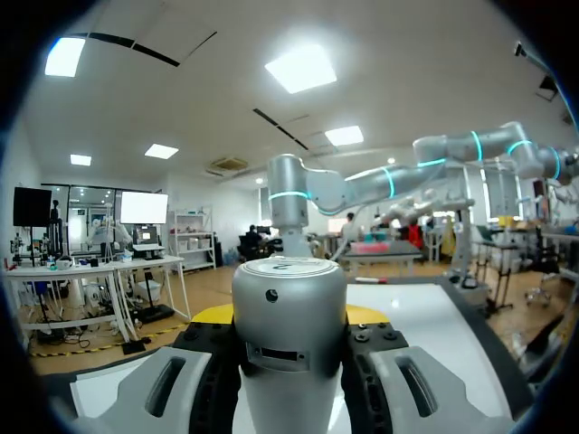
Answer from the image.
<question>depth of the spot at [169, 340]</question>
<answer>1.28 meters</answer>
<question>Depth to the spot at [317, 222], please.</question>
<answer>5.54 meters</answer>
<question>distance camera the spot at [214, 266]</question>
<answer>4.82 meters</answer>
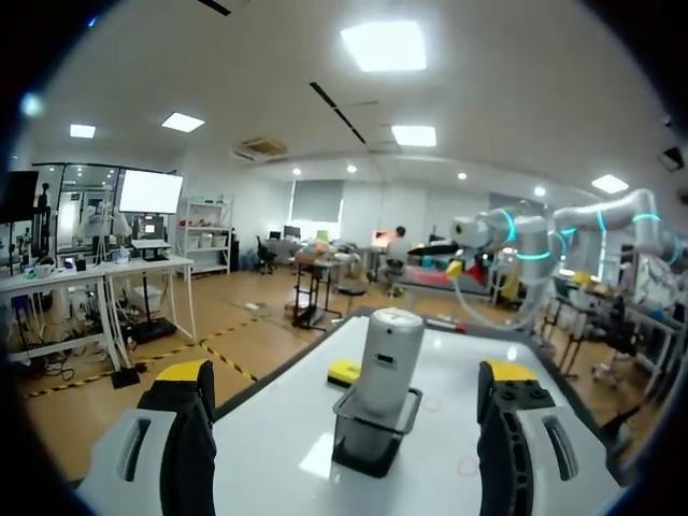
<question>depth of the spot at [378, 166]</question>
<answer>4.24 meters</answer>
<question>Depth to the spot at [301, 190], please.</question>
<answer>5.64 meters</answer>
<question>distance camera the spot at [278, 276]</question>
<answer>4.86 meters</answer>
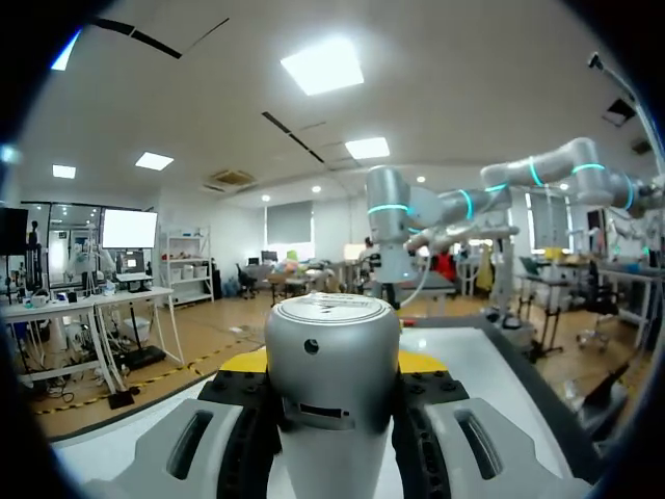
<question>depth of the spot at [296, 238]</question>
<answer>5.63 meters</answer>
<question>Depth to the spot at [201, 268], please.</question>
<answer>4.25 meters</answer>
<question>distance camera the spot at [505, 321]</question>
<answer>1.57 meters</answer>
